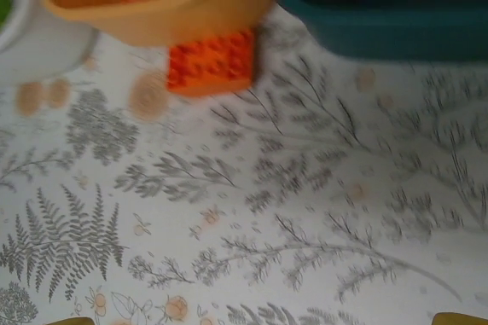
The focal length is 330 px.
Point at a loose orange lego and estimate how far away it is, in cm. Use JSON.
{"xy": [212, 62], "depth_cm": 21.4}
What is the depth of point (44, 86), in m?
0.307
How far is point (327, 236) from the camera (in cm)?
19.8
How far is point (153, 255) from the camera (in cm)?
24.5
